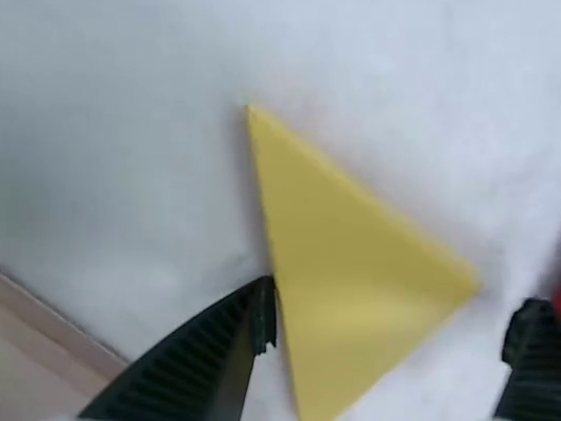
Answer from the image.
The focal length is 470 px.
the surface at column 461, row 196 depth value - 11.5 centimetres.
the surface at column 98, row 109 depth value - 11.3 centimetres.
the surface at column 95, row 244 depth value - 12.8 centimetres.
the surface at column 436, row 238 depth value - 11.9 centimetres.
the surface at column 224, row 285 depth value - 13.0 centimetres.
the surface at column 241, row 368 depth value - 10.6 centimetres.
